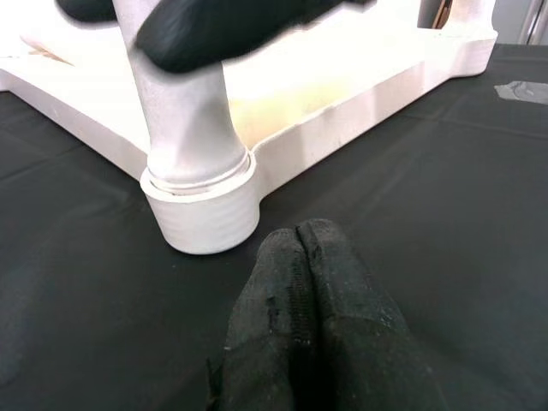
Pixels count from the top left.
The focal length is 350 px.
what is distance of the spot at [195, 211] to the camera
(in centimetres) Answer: 14.9cm.
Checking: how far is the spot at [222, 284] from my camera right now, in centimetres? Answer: 15.4cm.
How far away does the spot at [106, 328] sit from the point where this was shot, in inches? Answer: 5.5in.
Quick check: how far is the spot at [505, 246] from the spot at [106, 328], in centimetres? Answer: 18.5cm.
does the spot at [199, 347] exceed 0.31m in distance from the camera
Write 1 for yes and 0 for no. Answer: 0
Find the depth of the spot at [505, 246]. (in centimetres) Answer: 16.8cm.
